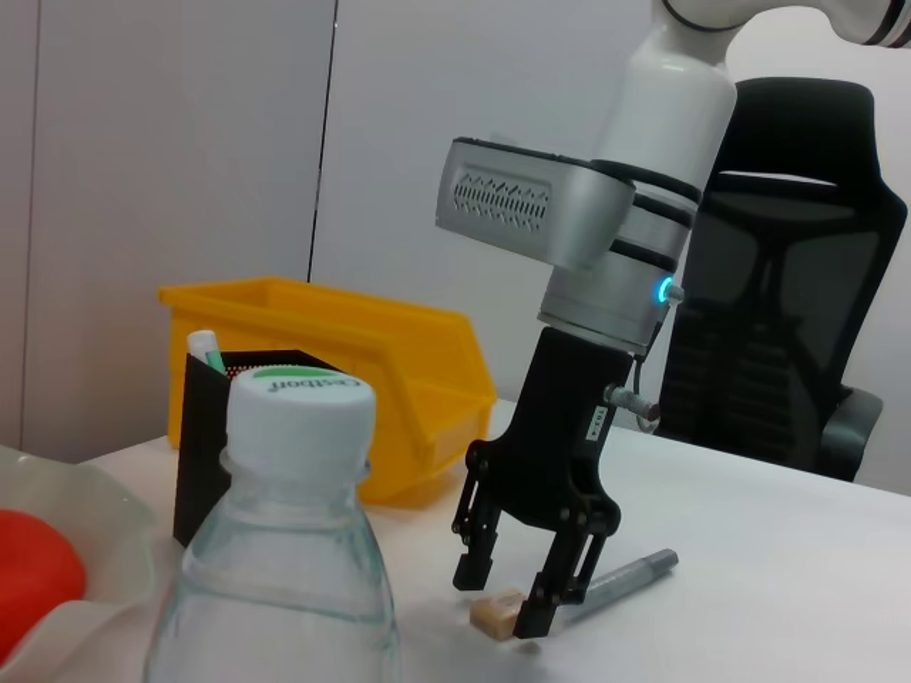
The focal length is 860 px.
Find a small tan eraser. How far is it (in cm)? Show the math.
Position in the image: (494, 613)
Edge pixels: (470, 605), (516, 618)
Apparent size = sqrt((516 - 470)^2 + (618 - 605)^2) = 48 px
True size ≈ 2.5 cm
Depth = focal length * true size / apparent size = 860 * 2.5 / 48 = 44.8 cm
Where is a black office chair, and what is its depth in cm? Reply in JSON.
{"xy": [796, 269], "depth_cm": 172.7}
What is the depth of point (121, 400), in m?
0.69
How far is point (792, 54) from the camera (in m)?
1.80
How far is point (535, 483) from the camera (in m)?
0.41
